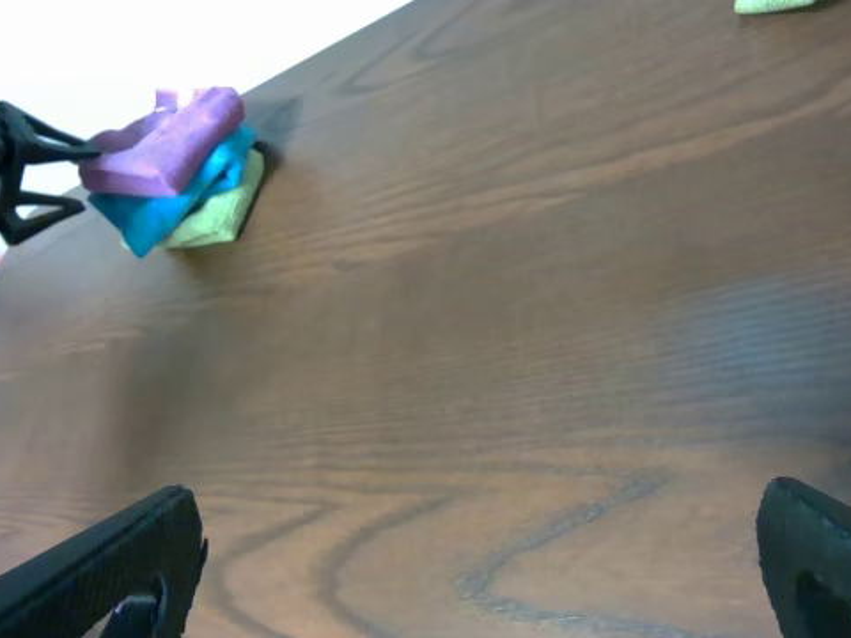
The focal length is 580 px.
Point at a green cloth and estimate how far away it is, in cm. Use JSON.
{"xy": [211, 224], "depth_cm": 54.2}
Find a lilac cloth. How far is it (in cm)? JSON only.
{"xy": [156, 151], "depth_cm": 51.2}
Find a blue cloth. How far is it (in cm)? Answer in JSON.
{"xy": [144, 218], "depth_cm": 53.8}
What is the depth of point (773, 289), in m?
0.272
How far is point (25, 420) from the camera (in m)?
0.602
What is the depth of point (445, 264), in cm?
39.1
